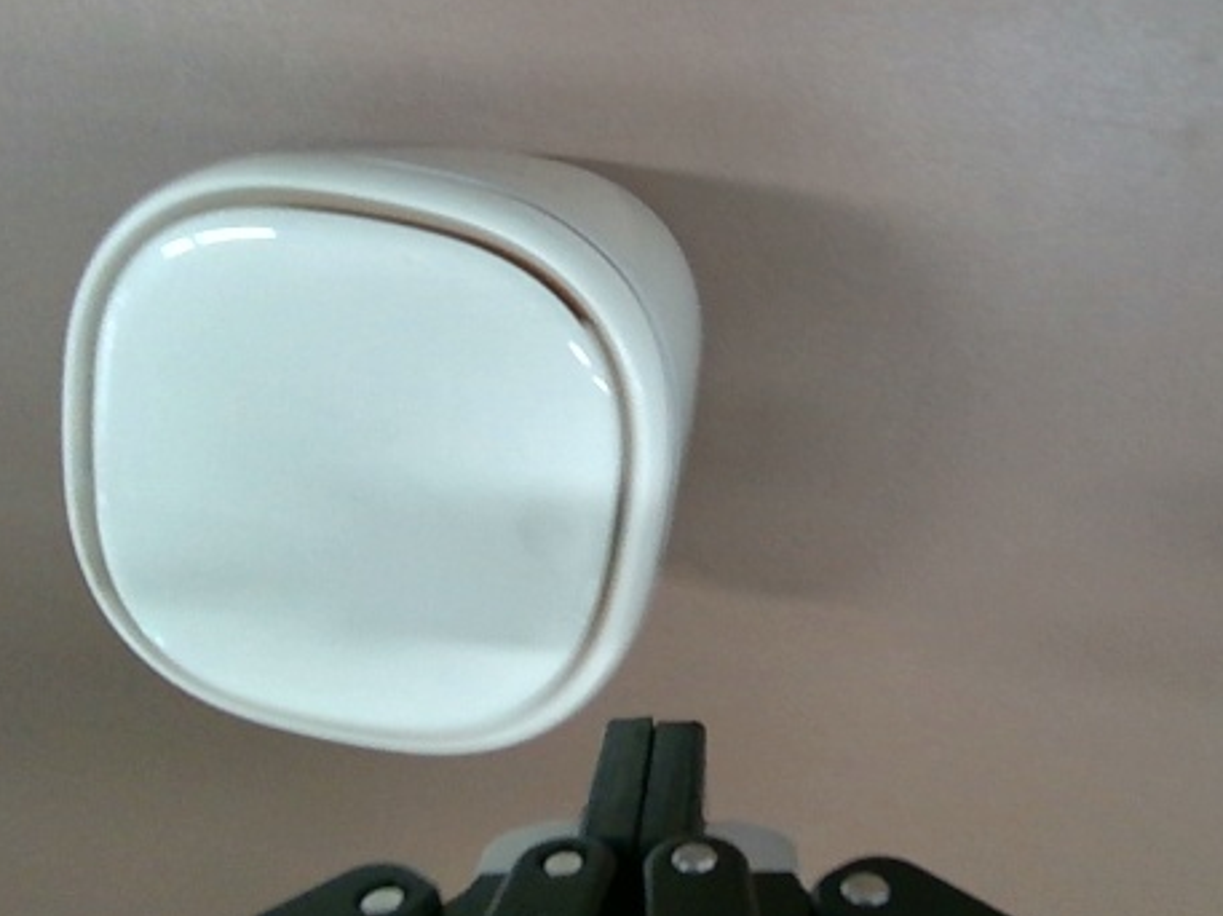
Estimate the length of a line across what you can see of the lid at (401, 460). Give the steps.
Physical size ≈ 13.3 cm
Endpoints: (67, 395), (665, 512)
Size in the image = √((665 − 67)² + (512 − 395)²) = 609 px
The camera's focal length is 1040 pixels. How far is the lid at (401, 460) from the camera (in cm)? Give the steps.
Depth = focal length × physical size / size in the image = 1040 × 13.3 / 609 = 22.7 cm
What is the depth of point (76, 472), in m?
0.23
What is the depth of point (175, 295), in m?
0.21
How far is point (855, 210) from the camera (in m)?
0.33
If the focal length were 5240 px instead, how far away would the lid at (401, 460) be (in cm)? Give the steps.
Depth = focal length × physical size / size in the image = 5240 × 13.3 / 609 = 114.4 cm
